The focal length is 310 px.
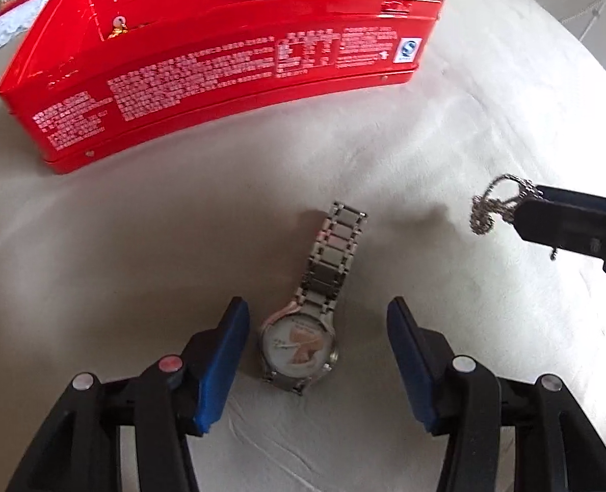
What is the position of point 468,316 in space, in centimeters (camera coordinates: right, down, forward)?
(7.7, 3.4, 13.1)

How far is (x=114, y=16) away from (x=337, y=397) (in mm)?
358

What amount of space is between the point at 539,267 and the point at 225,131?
0.194 m

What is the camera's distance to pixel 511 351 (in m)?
0.125

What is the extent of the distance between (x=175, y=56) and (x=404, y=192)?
0.129 meters

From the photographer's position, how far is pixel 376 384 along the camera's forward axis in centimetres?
11.8

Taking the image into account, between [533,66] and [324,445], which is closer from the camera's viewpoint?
[324,445]

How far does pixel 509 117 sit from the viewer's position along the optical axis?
0.186 meters

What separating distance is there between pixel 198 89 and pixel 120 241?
0.268ft

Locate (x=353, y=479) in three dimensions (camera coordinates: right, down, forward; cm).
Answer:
(1.9, 9.7, 10.2)

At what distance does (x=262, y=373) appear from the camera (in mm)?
116

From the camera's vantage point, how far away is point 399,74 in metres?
0.174

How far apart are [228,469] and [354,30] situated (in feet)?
0.693

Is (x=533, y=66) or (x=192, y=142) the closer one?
(x=192, y=142)

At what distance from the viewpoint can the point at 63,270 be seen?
120mm

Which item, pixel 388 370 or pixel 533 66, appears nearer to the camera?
pixel 388 370

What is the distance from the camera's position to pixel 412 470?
10.4cm

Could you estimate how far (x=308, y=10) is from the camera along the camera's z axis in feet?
0.372

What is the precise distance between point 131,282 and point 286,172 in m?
0.089

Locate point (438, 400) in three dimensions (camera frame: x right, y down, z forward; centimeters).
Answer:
(3.2, 3.8, 6.4)

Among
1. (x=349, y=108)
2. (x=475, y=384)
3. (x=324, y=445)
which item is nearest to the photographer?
(x=475, y=384)

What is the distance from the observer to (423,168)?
158 millimetres

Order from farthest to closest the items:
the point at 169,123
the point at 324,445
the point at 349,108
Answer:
the point at 349,108 > the point at 169,123 > the point at 324,445
